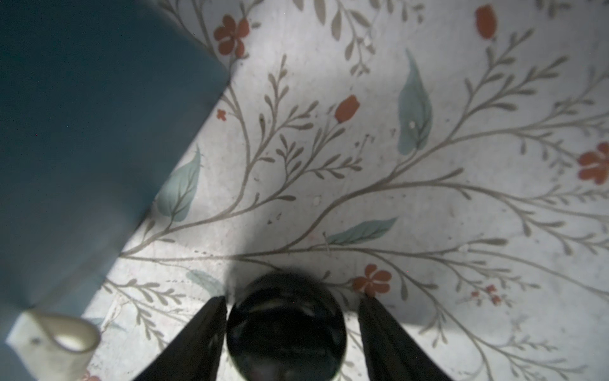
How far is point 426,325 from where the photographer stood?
0.095 metres

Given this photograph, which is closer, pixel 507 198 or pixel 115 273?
pixel 507 198

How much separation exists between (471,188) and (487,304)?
49mm

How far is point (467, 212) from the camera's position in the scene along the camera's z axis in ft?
0.274

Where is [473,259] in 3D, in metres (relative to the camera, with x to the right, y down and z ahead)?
(0.073, 0.028, 0.087)

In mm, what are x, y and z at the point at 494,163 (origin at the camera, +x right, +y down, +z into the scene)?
(74, -8, 79)

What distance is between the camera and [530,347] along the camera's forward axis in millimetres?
94

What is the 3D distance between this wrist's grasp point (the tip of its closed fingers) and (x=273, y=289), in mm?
19

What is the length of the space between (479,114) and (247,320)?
0.111m

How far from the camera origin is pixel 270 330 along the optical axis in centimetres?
8.2

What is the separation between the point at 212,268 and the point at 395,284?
0.267ft

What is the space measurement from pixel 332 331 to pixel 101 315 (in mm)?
116

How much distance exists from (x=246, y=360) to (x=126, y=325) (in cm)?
7.1

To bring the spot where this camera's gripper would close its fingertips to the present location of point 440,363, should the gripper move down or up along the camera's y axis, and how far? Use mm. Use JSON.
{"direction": "down", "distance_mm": 26}

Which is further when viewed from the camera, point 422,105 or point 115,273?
point 115,273

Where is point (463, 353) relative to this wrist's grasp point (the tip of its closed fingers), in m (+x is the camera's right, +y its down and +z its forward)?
(0.076, 0.020, 0.002)

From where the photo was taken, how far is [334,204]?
0.087 m

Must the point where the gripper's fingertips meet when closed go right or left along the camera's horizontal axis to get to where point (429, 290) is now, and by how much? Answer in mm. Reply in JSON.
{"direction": "right", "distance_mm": 57}

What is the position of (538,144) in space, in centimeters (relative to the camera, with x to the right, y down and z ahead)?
(8.7, -1.4, 7.6)

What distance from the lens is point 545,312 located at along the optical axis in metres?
0.090

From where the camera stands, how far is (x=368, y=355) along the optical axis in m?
0.087

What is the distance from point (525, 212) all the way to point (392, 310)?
0.208 ft

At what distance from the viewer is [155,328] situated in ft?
0.351

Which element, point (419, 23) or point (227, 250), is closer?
point (419, 23)

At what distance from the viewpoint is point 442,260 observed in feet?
0.290
